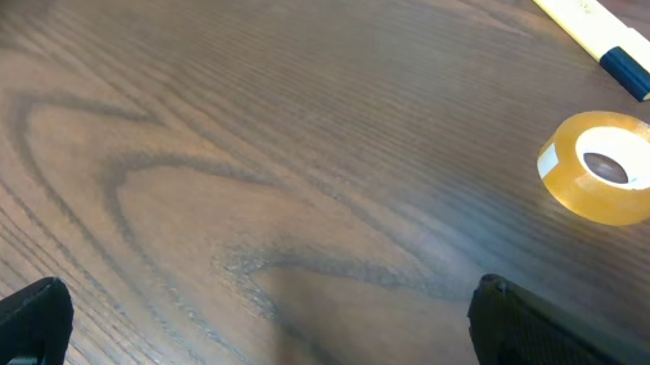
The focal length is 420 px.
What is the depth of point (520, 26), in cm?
27.5
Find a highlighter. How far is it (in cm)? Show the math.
Pixel: (635, 62)
Edges: (586, 49), (615, 16)
Span in the image = √((615 − 586)² + (49 − 16)²) = 44 px
Physical span ≈ 2.5 cm
Depth = focal length × physical span ÷ span in the image = 420 × 2.5 ÷ 44 = 23.9 cm
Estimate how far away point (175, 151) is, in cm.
24.5
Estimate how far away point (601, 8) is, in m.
0.258
